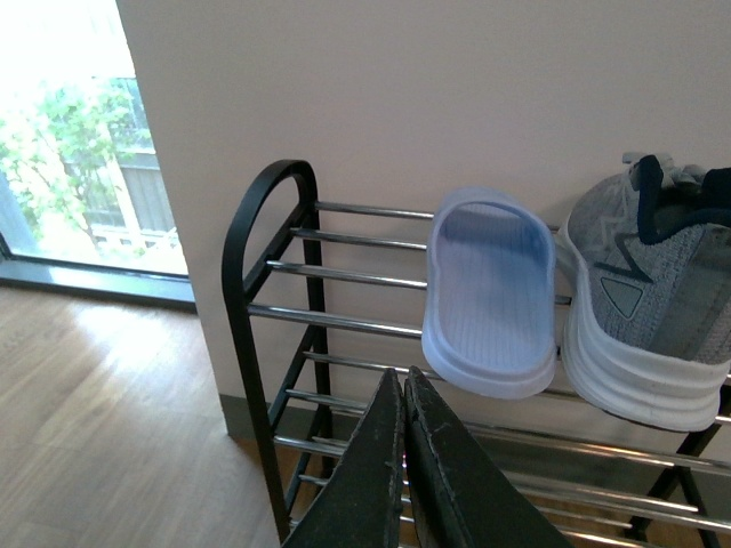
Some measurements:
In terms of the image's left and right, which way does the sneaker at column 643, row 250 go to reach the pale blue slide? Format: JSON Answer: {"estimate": "left"}
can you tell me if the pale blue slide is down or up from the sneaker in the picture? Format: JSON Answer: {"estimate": "down"}
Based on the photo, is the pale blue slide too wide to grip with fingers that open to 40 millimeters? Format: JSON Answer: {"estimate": true}
